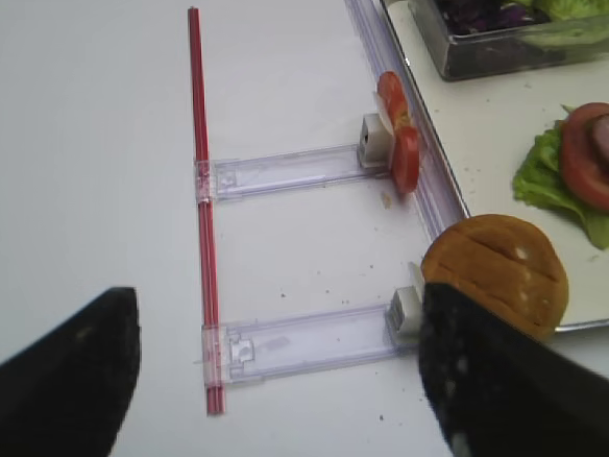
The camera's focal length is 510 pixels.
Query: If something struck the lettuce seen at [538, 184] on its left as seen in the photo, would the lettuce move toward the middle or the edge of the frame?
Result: the edge
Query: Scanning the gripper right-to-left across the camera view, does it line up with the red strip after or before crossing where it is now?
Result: after
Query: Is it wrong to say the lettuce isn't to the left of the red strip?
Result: no
